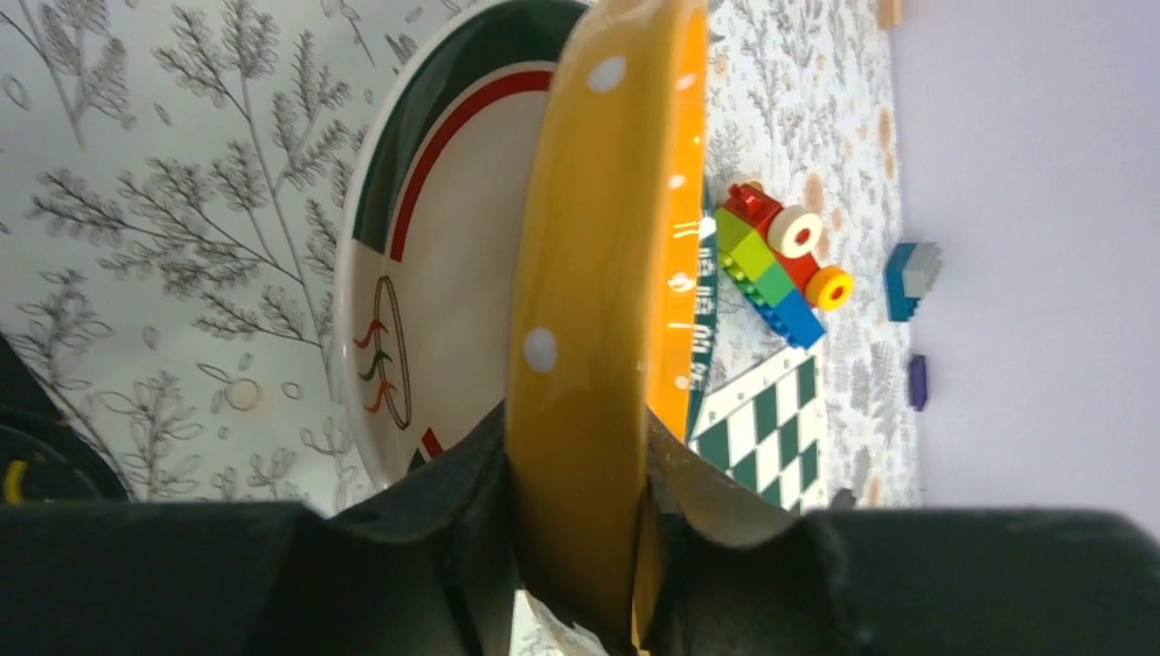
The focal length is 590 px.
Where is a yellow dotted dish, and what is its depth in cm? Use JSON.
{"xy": [621, 149], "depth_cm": 9.4}
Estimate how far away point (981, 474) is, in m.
0.75
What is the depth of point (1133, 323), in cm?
57.7
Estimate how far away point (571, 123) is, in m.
0.10
